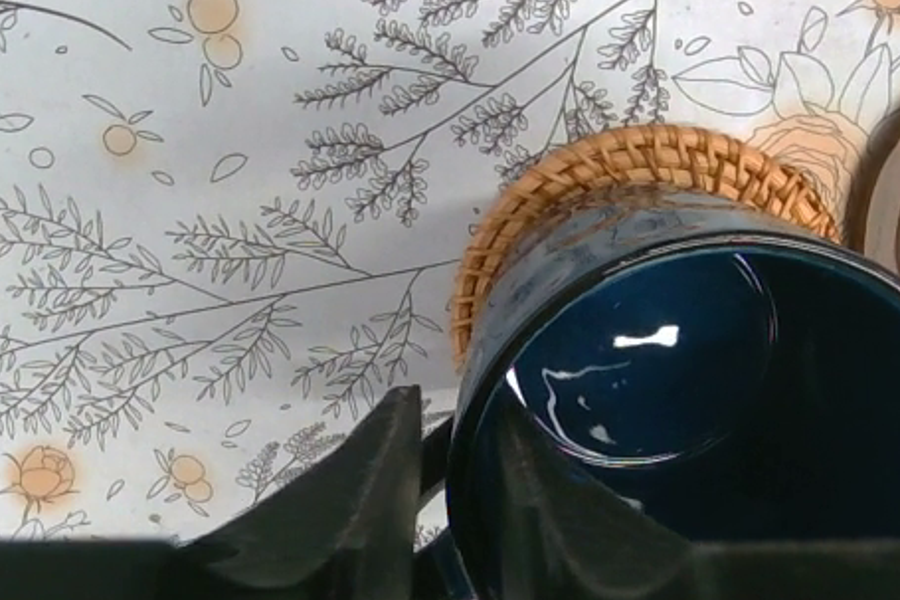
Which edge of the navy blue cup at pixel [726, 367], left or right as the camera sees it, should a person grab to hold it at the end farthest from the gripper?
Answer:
Right.
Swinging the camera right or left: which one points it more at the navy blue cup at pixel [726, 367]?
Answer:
Right.
